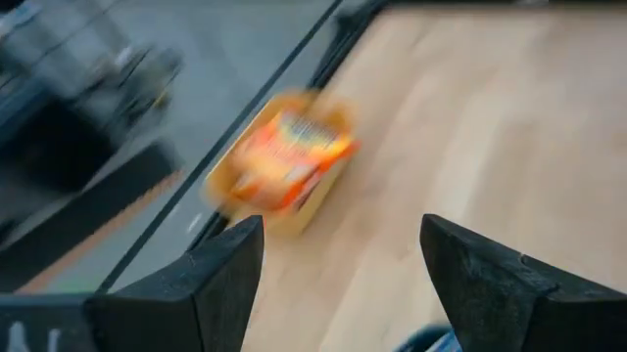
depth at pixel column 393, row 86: 53 centimeters
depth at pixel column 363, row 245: 39 centimeters
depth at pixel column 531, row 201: 36 centimeters
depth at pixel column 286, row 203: 36 centimeters
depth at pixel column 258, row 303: 39 centimeters
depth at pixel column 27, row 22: 194 centimeters
